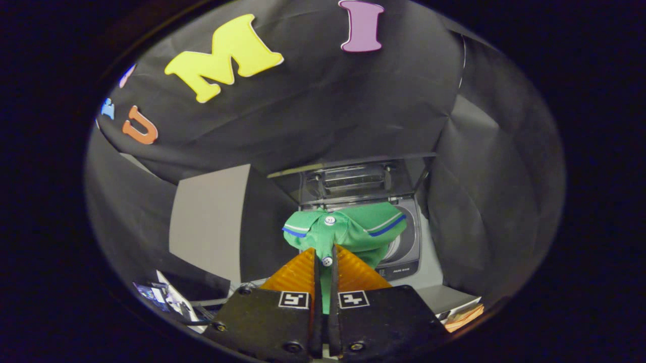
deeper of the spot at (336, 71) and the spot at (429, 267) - the spot at (429, 267)
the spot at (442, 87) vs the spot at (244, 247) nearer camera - the spot at (244, 247)
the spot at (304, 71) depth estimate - 0.401 m
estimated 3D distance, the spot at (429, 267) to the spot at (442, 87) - 1.279 m
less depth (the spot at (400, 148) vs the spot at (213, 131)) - the spot at (213, 131)
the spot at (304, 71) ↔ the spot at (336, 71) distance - 0.110 m
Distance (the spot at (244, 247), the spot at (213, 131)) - 0.588 m
